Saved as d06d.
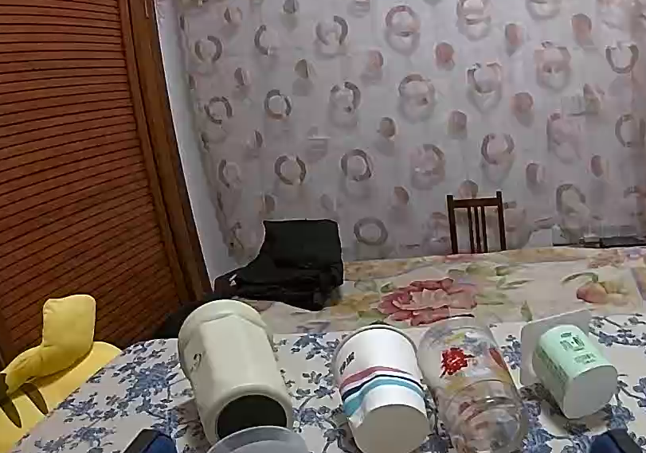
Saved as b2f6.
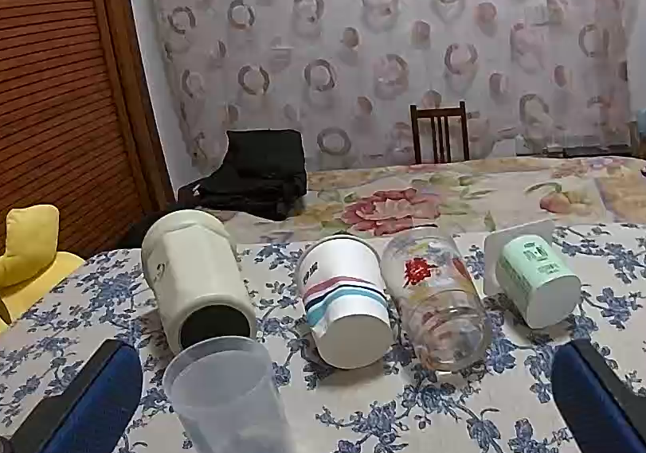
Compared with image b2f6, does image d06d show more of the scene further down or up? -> up
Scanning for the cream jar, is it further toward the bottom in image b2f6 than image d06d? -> no
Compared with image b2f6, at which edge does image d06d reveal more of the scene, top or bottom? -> top
